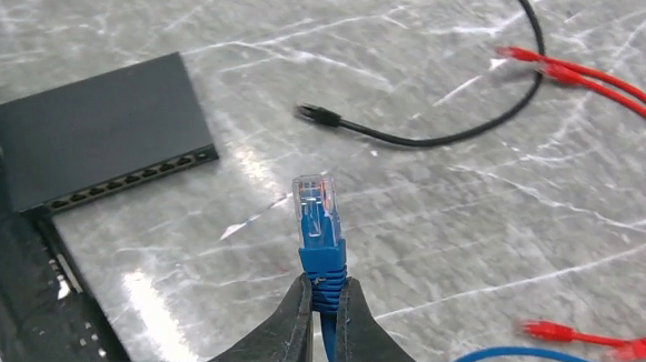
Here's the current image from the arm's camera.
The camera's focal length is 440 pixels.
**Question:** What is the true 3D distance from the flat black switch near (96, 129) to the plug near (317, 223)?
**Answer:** 0.307 m.

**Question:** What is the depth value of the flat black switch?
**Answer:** 0.355 m.

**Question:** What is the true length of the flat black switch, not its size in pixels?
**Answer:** 0.158 m.

